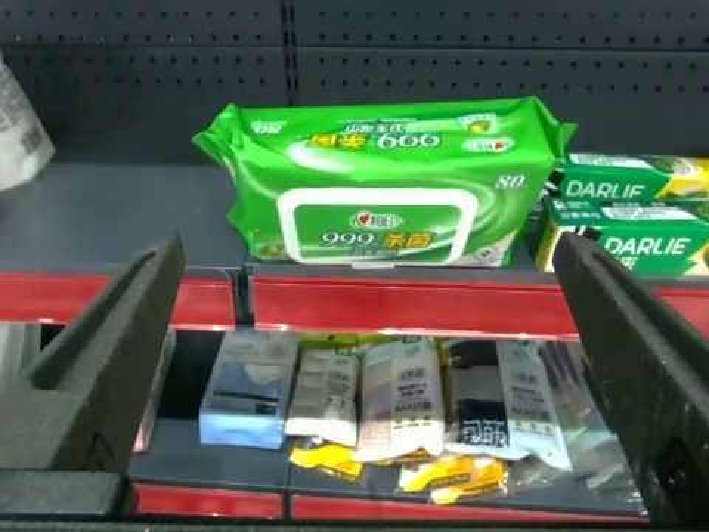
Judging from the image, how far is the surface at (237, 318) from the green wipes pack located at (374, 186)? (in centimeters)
15.4cm
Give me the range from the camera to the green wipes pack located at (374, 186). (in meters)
0.281m
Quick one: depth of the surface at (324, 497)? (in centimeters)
66.8cm
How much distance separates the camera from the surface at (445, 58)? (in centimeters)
52.3cm
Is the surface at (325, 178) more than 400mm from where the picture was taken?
no
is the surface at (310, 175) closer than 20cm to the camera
no
